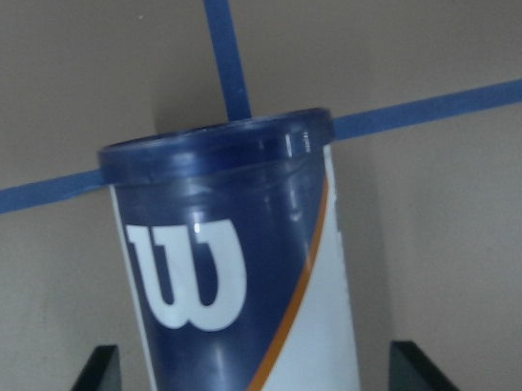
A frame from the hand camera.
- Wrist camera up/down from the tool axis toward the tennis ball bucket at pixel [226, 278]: up
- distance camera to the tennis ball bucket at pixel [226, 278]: 13.4 centimetres
